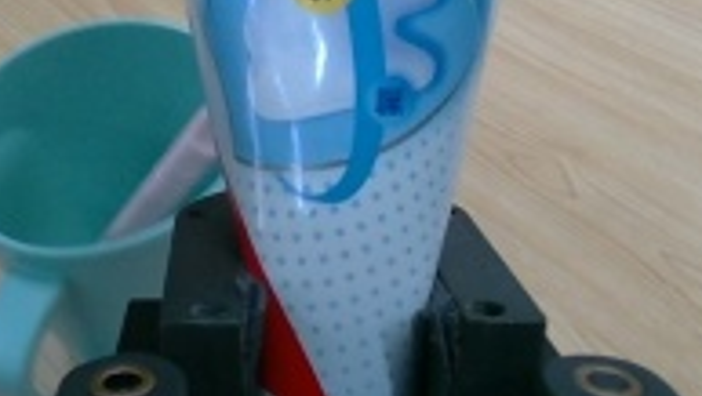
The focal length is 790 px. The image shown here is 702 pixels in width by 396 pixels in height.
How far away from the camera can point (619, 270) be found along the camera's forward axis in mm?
306

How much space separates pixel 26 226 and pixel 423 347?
0.657 feet

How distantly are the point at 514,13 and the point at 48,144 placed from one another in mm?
239

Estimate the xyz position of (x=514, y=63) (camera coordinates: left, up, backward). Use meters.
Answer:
(-0.072, 0.061, -0.372)

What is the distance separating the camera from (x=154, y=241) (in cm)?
18.9

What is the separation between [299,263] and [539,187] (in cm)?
26.6

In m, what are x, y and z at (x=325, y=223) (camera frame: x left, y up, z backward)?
(0.003, -0.002, -0.075)

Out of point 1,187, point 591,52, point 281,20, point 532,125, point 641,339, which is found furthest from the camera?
point 591,52

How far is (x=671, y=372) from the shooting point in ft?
0.924

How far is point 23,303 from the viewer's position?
0.188 metres

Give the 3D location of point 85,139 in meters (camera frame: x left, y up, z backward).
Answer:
(0.089, 0.020, -0.256)

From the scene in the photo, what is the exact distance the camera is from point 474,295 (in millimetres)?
76

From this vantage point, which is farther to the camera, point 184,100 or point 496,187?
point 496,187

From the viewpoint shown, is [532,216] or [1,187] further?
[532,216]

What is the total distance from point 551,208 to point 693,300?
0.059 metres

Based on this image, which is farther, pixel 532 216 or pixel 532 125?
pixel 532 125

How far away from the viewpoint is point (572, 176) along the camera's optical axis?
13.13 inches

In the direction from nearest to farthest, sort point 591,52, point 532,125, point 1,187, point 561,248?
1. point 1,187
2. point 561,248
3. point 532,125
4. point 591,52

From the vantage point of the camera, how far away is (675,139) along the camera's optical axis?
346 mm

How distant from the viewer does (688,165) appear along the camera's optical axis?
1.110 feet

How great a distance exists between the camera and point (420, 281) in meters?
0.078

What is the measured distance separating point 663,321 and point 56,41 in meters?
0.227
